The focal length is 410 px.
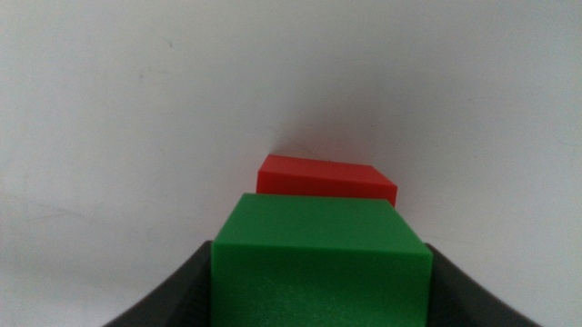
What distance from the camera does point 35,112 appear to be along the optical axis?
18.9 centimetres

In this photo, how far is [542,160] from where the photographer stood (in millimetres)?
192

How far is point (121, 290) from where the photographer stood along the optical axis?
0.666 ft

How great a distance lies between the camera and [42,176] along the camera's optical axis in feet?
0.640

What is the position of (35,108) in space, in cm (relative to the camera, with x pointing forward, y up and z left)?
(18.9, 2.5, 11.7)

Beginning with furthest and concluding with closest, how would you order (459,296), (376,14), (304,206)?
(376,14) > (304,206) > (459,296)

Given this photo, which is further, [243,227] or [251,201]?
[251,201]

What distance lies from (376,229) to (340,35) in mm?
103

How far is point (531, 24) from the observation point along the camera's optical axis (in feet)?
0.603

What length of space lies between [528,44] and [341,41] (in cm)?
8.4

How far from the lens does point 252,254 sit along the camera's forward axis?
96mm

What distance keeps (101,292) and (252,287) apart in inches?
5.52

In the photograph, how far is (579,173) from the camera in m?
0.192

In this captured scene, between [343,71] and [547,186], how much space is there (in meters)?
0.110

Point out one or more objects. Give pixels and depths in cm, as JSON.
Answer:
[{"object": "green cube", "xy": [320, 263], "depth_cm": 9.6}, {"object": "red cube", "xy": [328, 177], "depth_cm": 15.9}]

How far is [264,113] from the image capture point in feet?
0.627

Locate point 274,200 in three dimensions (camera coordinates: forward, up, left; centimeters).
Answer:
(14.3, -1.3, 0.6)

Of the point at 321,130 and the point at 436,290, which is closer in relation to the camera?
the point at 436,290
